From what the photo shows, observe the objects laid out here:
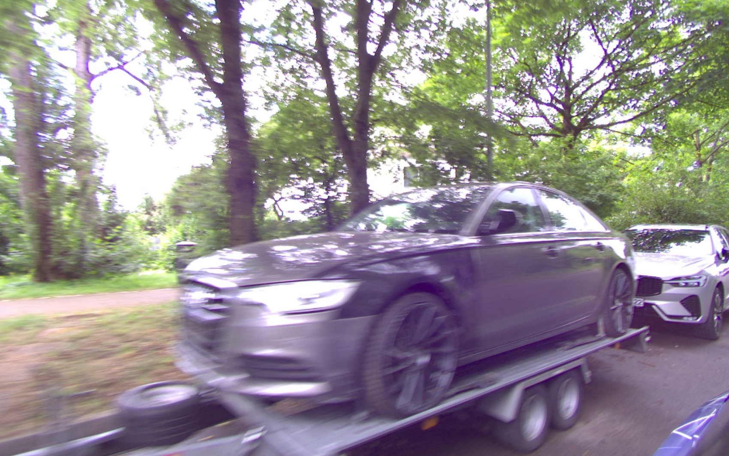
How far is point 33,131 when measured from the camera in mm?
9922

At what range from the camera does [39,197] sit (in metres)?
9.53

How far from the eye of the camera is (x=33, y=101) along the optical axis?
32.6 ft

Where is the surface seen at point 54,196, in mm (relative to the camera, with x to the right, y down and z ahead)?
(-7413, -722, 9834)

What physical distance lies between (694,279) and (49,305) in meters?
10.2

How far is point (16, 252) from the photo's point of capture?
9625mm

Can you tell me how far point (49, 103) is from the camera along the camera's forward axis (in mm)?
10078

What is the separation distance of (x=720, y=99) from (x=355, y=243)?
16108mm

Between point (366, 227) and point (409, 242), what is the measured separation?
990mm

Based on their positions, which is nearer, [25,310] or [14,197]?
[25,310]

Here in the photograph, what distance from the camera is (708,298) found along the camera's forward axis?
6.08 meters

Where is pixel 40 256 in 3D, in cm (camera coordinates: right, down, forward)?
(-776, 66, 988)

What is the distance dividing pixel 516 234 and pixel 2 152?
11875 mm

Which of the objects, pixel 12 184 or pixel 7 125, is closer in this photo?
pixel 7 125

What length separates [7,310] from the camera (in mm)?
6593

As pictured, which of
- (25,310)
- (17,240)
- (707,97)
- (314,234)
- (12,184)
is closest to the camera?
(314,234)

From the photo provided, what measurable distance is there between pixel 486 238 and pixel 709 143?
23.6 m

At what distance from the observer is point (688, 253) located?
6.91 metres

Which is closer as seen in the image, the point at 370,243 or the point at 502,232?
the point at 370,243

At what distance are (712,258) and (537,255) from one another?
5154 mm

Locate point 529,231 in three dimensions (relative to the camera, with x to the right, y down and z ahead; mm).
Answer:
(1249, 28, 3284)

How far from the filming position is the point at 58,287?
9122 millimetres

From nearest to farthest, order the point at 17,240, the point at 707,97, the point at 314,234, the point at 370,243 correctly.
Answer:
the point at 370,243, the point at 314,234, the point at 17,240, the point at 707,97
